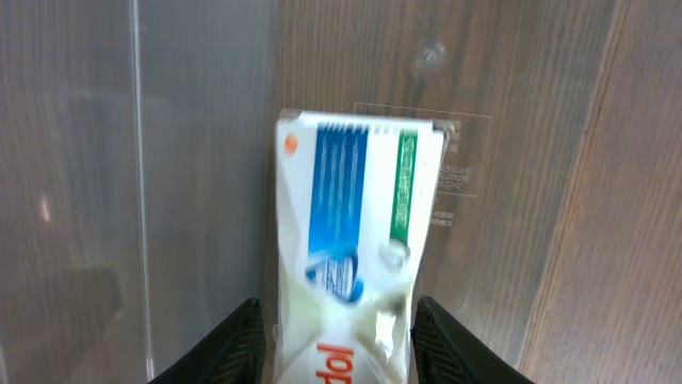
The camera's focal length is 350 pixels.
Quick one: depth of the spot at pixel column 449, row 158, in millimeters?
Looks like 128 millimeters.
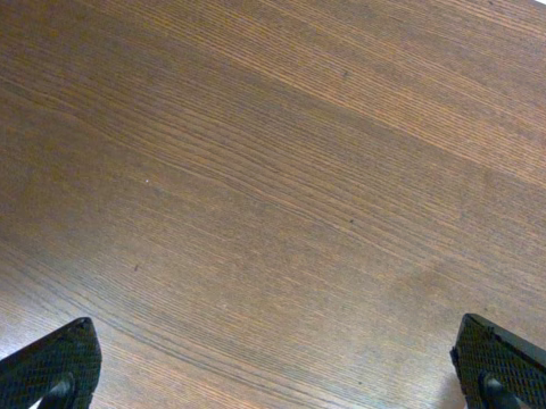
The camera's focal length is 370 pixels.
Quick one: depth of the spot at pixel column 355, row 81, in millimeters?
Looks like 331 millimeters.
